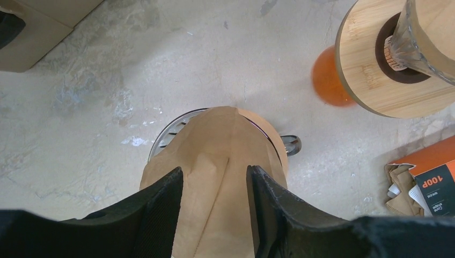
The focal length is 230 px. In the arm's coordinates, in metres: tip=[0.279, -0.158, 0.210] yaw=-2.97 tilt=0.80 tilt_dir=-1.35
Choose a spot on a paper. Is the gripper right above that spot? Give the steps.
Paper: at (220, 144)
Going straight down, the gripper lands at: (218, 168)
Gap right in the image ≈ 0.001 m
Gap up in the image ≈ 0.015 m
Image right, in the arm's axes = (cos(yaw), sin(yaw)) = (cos(-2.97), sin(-2.97)) = (-0.985, -0.171)
Image up, in the arm's axes = (-sin(yaw), cos(yaw)) = (0.171, -0.985)
Move = gap right * image right + gap up * image up = 0.001 * (-0.985, -0.171) + 0.015 * (0.171, -0.985) = (0.002, -0.015) m
Goal = tip + move = (0.279, -0.158) + (0.002, -0.015) = (0.281, -0.173) m
Distance to move = sqrt(0.002^2 + (-0.015)^2) = 0.015 m
Lined up (within 0.02 m)? 0.015 < 0.02, so yes
